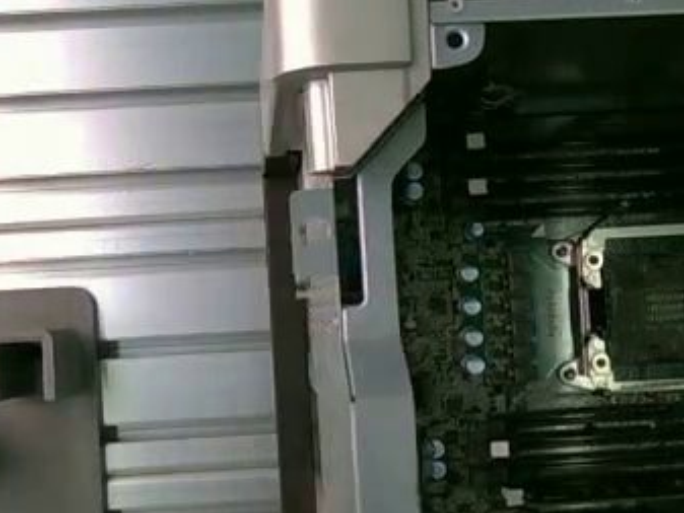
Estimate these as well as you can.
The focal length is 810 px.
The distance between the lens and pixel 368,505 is 21.0 centimetres.
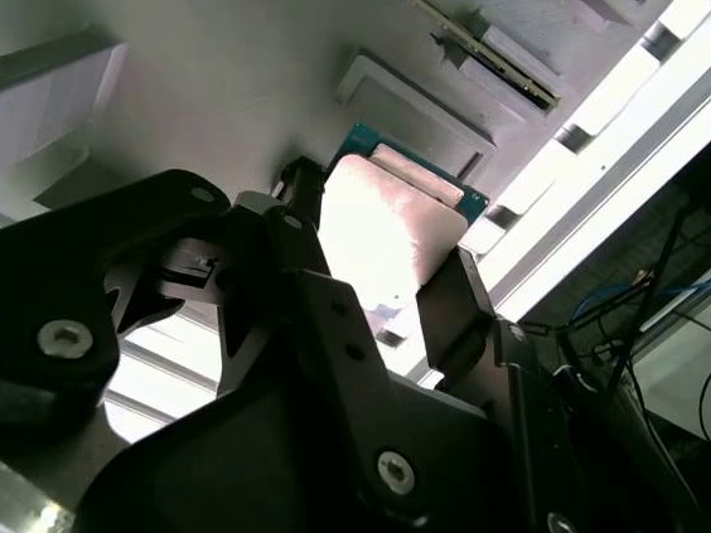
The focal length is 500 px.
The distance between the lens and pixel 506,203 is 20.2 centimetres.
